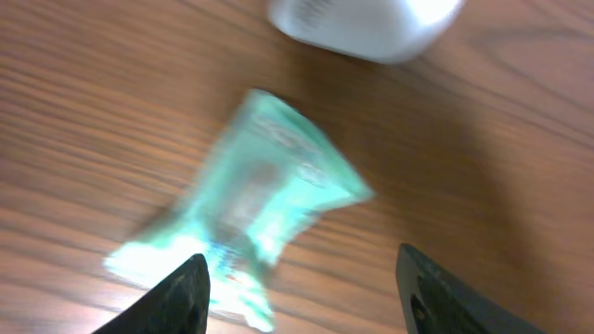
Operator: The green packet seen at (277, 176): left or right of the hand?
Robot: Going by the photo, left.
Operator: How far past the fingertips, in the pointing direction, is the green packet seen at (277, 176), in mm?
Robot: 96 millimetres in the pointing direction.
